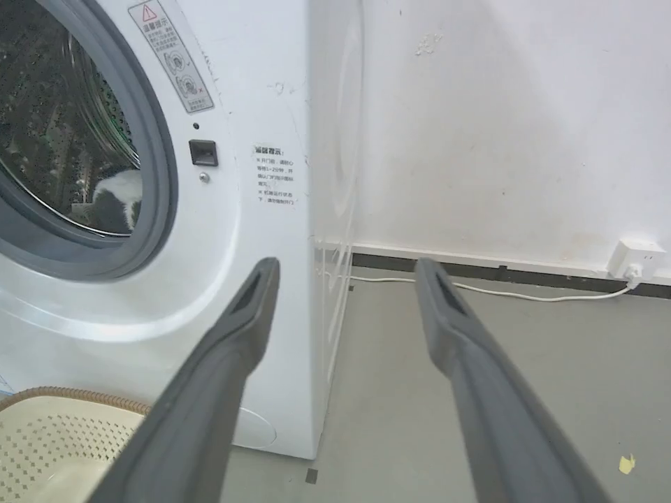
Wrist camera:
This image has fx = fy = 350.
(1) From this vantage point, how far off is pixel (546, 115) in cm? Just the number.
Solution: 68
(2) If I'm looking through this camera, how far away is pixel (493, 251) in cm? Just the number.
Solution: 86
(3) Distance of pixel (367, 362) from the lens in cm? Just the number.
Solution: 70
